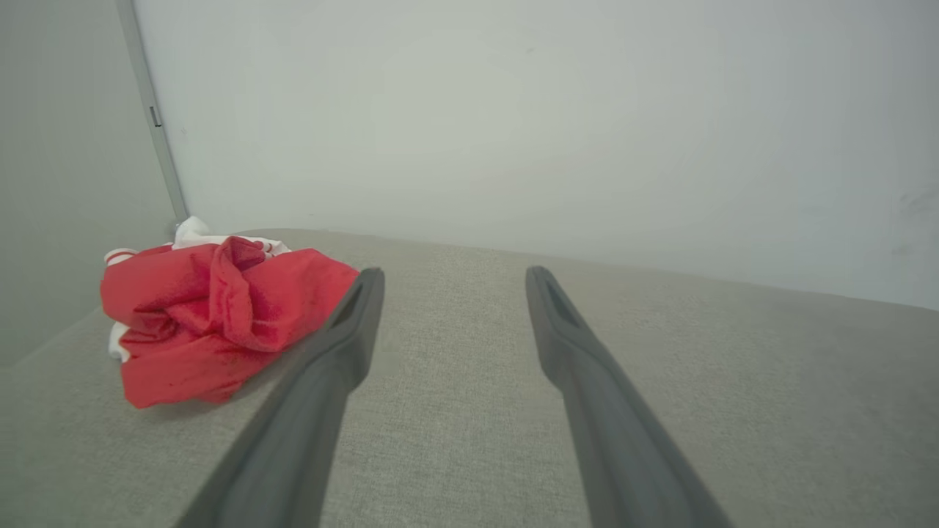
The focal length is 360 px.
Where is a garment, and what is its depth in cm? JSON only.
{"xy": [216, 303], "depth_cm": 23.3}
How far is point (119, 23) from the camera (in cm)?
54.9
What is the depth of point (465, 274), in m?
0.417
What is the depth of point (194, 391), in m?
0.218
